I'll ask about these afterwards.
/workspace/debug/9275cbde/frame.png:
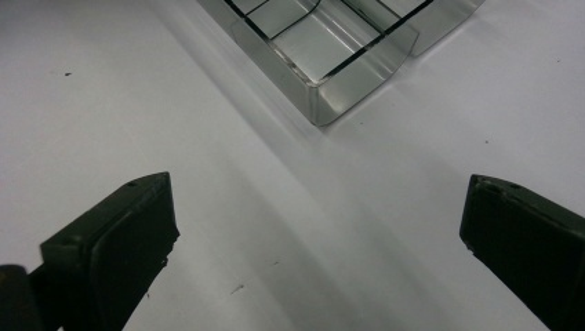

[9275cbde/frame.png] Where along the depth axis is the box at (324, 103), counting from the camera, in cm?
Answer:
around 12.2 cm
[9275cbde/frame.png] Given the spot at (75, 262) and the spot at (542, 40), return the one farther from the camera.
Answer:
the spot at (542, 40)
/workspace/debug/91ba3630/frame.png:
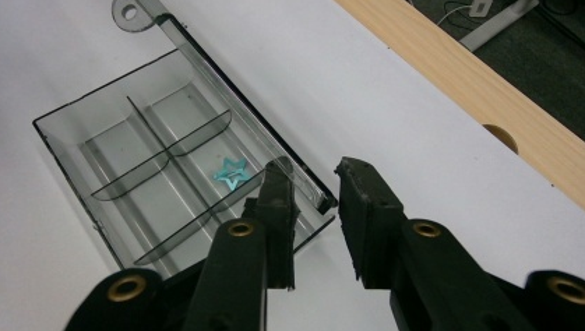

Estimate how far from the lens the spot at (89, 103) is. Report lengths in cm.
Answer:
around 22.6 cm
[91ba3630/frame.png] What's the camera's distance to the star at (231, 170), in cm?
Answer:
around 25.0 cm
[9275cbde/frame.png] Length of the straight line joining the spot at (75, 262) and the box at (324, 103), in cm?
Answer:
around 9.6 cm
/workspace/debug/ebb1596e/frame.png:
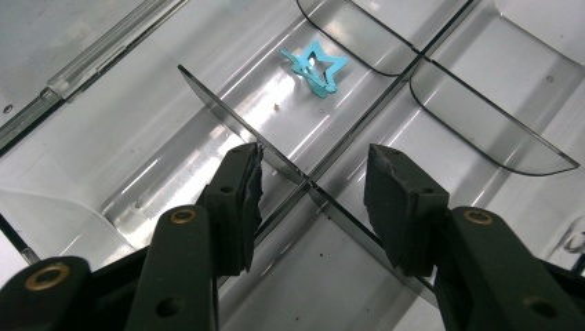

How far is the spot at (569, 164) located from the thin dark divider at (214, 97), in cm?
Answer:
around 11.6 cm
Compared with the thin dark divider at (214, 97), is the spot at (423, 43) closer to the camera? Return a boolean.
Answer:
false
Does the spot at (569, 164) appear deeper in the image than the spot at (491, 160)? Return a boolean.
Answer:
false
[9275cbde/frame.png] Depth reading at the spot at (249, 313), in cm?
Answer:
around 12.5 cm
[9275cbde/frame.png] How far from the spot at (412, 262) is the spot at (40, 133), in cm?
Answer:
around 19.8 cm
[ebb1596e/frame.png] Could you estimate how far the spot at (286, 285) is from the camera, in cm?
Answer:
around 10.8 cm
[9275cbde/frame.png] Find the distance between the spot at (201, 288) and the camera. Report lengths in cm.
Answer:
around 12.9 cm
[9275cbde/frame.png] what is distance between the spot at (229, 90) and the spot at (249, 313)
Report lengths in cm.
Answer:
around 10.9 cm
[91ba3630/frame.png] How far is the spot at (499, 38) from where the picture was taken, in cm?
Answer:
around 127.4 cm
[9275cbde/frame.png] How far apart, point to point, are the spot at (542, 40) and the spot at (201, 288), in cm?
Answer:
around 20.9 cm
